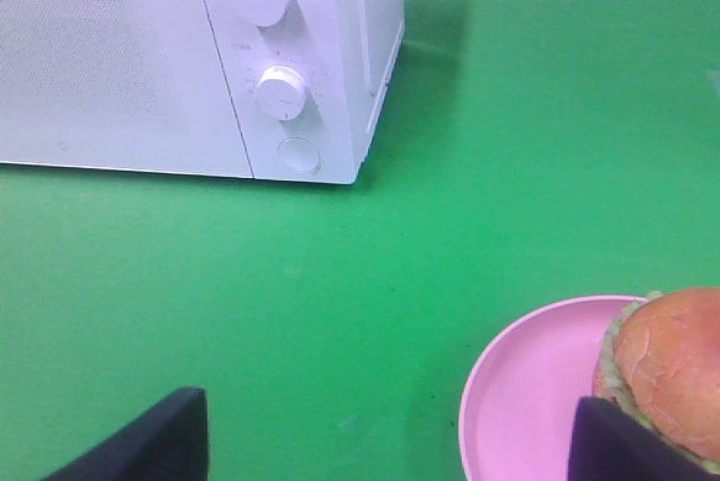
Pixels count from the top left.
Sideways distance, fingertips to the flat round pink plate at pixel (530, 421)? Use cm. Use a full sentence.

Taken left-right from the claw, the flat round pink plate at pixel (530, 421) is located 8.7 cm right.

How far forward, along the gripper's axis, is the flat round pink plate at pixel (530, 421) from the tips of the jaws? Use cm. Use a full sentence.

The forward offset of the flat round pink plate at pixel (530, 421) from the gripper's fingertips along the gripper's pointing direction is 22.0 cm.

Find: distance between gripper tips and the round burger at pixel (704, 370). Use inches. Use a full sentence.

From the fingertips, the distance to the round burger at pixel (704, 370) comes to 8.4 in.

